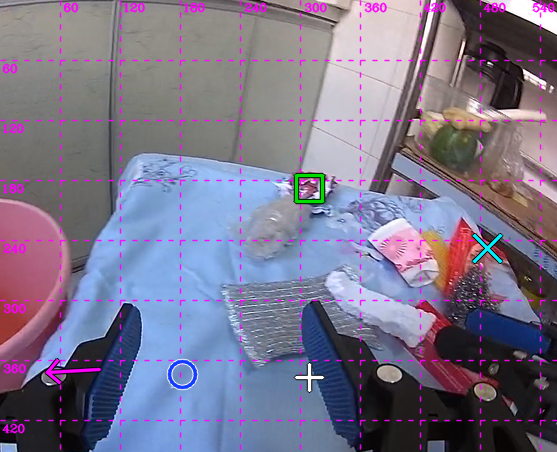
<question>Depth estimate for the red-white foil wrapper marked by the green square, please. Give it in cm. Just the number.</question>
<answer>39.9</answer>
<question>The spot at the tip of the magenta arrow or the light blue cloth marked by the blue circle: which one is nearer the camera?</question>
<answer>spot at the tip of the magenta arrow</answer>
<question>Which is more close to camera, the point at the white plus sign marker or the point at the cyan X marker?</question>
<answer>point at the white plus sign marker</answer>
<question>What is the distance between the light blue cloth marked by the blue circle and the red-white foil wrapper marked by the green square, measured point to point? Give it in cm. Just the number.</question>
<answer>25.8</answer>
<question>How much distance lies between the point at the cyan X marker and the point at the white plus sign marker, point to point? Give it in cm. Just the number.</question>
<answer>26.3</answer>
